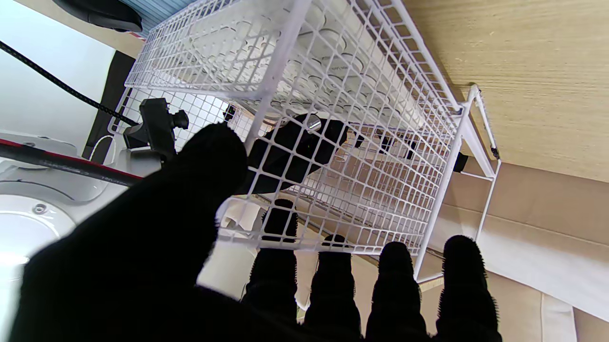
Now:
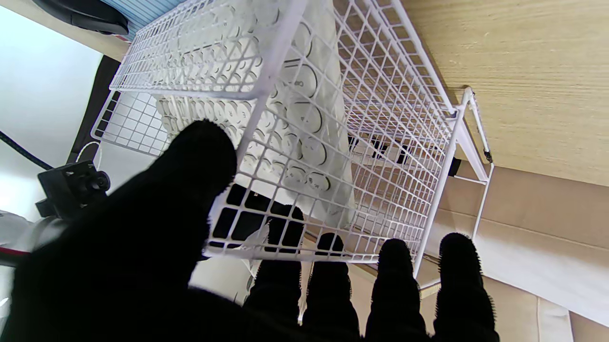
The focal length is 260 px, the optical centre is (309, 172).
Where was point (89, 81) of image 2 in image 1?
[103, 75]
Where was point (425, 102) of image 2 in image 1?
[429, 98]
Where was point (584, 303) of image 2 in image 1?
[588, 300]
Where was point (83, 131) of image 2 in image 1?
[98, 124]
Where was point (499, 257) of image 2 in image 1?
[504, 253]
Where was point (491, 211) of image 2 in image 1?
[497, 207]
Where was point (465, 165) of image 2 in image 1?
[471, 161]
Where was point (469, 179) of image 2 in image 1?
[476, 175]
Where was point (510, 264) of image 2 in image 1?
[515, 260]
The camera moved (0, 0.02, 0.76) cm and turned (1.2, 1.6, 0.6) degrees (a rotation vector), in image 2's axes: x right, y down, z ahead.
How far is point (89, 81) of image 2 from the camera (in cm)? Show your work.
In image 1: (103, 75)
Lens distortion: small
Without the rotation = (103, 75) rotated by (-1.2, -1.6, -0.6) degrees = (92, 81)
Parallax in x = 92 - 89 = 3 px, too small to triangulate
Depth by eye ≈ 65.6 cm
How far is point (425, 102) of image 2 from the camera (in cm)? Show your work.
In image 1: (429, 98)
Lens distortion: small
Without the rotation = (429, 98) rotated by (-1.2, -1.6, -0.6) degrees = (419, 104)
Parallax in x = 419 - 425 = -6 px, too small to triangulate
Depth by eye ≈ 22.6 cm
